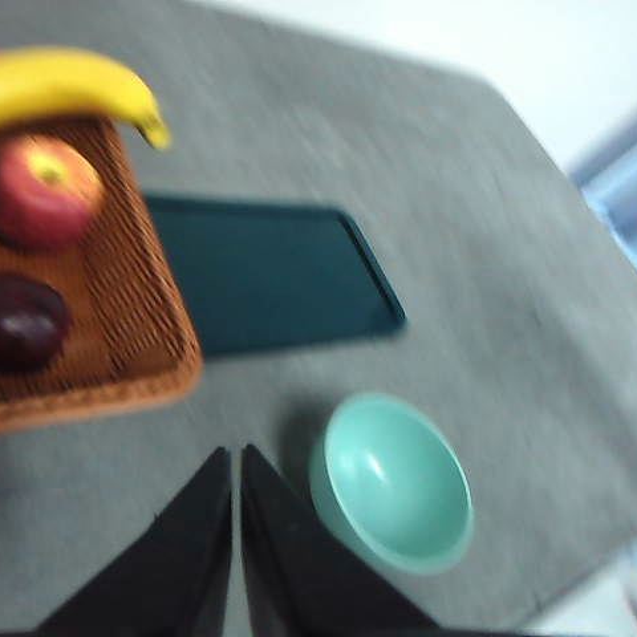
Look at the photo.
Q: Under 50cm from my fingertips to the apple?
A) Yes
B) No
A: A)
